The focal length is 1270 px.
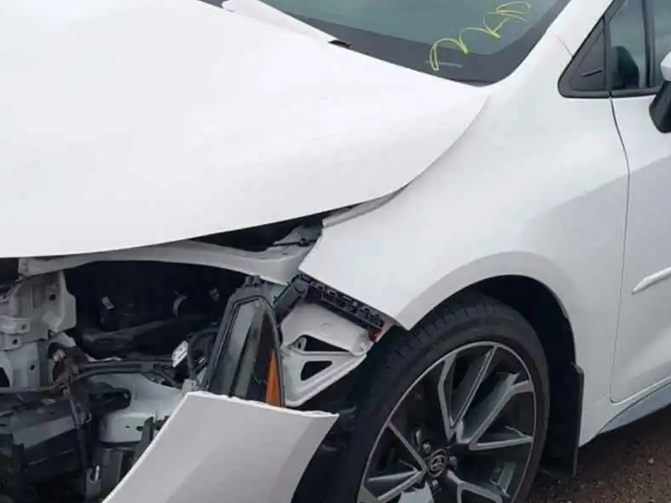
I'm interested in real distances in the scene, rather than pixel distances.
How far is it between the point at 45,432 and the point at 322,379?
1.73 ft

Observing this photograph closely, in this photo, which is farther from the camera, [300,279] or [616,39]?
[616,39]

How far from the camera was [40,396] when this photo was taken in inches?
97.9

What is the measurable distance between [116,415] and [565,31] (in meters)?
1.34

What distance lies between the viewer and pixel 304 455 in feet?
7.96

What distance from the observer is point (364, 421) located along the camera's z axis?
253cm

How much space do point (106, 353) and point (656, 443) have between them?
1878mm

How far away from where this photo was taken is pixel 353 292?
245cm

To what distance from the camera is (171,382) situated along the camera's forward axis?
2.51 m

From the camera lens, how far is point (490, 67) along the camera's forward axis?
2846 mm

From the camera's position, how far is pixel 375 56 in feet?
9.55

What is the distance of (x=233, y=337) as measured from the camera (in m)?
2.39

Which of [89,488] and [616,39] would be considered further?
[616,39]

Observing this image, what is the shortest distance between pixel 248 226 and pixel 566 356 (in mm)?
976

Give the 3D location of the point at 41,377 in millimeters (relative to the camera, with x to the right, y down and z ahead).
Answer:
(-581, 249, 2547)

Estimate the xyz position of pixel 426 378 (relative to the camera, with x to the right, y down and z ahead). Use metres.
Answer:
(0.19, 0.27, 2.67)

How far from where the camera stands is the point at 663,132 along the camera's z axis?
3031 mm

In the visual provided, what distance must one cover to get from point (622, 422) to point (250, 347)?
1.28m

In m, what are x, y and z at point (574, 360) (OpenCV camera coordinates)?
(0.57, 0.26, 3.00)

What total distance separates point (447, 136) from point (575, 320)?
59cm
